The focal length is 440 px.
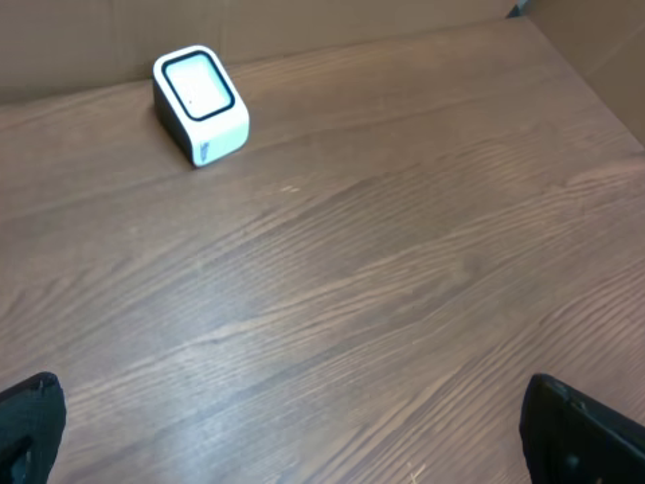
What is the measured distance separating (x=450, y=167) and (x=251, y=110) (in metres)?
0.33

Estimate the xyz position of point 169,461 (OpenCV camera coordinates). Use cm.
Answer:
(-15.1, 21.7, 41.6)

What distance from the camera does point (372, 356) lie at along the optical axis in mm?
532

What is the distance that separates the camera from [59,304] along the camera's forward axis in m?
0.45

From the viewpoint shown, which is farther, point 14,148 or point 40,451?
point 14,148

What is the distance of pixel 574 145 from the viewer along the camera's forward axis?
2.747ft

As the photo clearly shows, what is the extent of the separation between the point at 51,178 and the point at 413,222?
0.48 metres

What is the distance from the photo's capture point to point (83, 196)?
50.4cm

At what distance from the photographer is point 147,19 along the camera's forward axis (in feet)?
1.77

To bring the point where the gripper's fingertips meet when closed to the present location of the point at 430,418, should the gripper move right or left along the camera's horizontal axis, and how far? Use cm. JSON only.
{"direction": "right", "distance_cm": 13.5}

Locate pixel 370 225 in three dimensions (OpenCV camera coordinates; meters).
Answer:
(0.065, -0.023, 0.617)

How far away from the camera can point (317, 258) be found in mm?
567

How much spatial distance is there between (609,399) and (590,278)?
0.590 feet

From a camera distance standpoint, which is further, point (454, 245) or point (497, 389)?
point (454, 245)

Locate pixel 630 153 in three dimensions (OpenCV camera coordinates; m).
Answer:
(0.586, -0.168, 0.879)

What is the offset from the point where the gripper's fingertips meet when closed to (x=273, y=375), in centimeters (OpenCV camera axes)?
(-4.6, 11.6, 39.0)

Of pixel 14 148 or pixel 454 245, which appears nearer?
pixel 14 148

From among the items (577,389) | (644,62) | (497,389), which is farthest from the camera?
(644,62)

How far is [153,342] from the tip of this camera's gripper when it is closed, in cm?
41.1

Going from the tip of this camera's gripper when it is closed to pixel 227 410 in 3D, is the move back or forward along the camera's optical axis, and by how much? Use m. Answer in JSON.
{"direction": "forward", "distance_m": 0.359}

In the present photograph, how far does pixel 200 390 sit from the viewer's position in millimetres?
454

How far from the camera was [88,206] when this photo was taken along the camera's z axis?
0.50 meters

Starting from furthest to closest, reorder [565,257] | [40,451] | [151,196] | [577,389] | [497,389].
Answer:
[565,257]
[577,389]
[497,389]
[151,196]
[40,451]

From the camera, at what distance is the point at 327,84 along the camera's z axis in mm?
715

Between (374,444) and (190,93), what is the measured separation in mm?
465

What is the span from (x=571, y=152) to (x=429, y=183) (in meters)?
0.33

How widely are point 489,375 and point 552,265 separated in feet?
0.73
